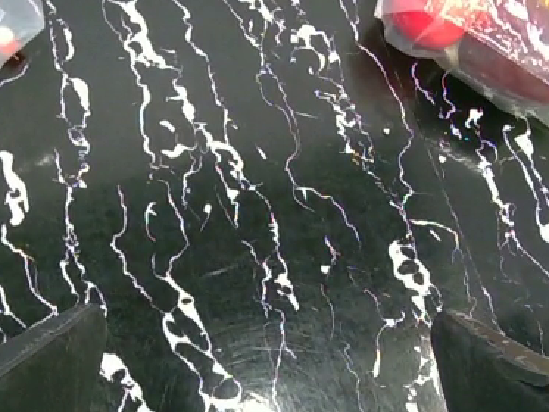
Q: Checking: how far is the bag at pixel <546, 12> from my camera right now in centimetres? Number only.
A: 44.4
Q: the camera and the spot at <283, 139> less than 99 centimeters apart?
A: Yes.
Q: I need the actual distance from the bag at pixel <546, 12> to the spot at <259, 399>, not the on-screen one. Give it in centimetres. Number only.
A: 35.7
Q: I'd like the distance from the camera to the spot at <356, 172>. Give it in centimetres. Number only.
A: 43.0
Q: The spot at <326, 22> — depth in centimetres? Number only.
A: 47.8
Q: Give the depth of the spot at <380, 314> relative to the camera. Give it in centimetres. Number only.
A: 39.1
